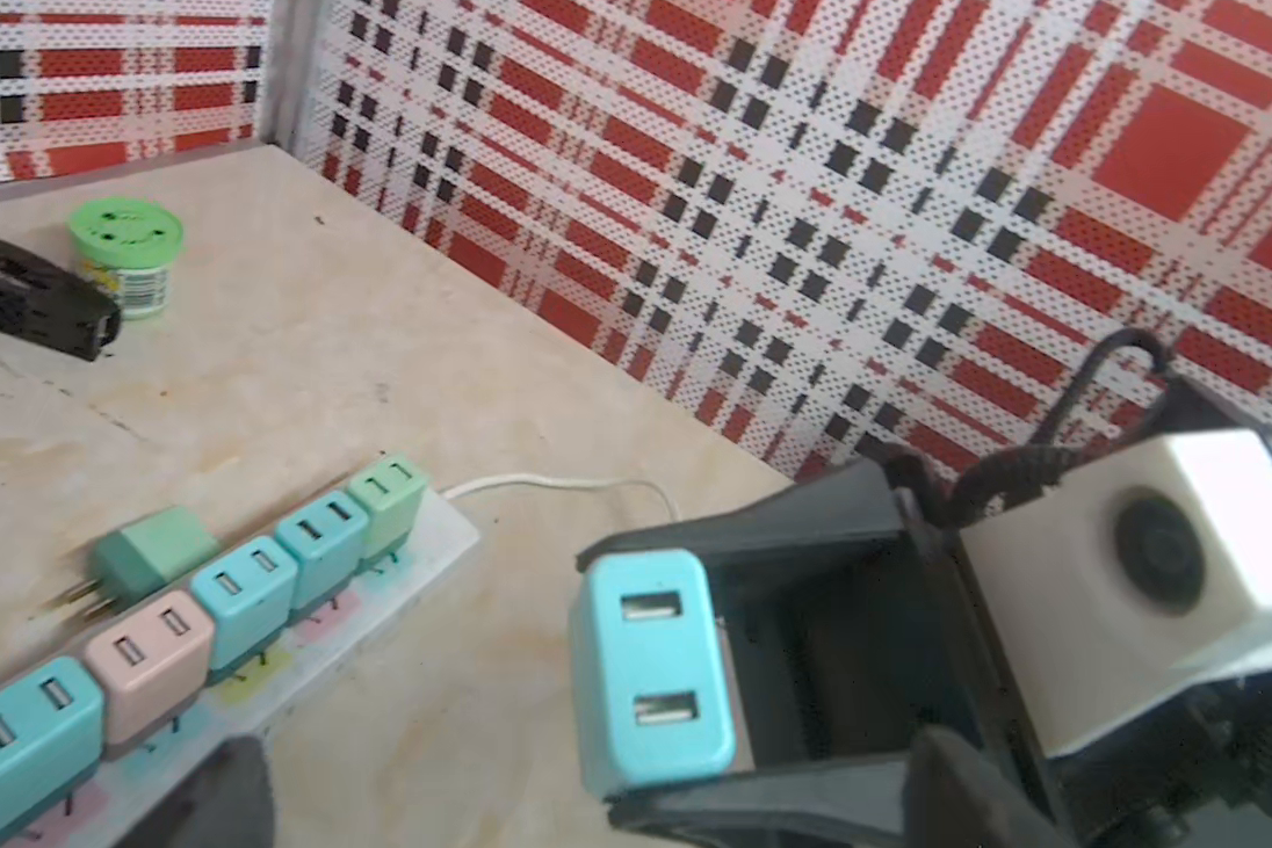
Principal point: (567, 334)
Output the position of the teal plug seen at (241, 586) relative to the camera: x, y, z in cm, axes x right, y down, z forward.
Answer: (-14.4, 9.8, 32.4)
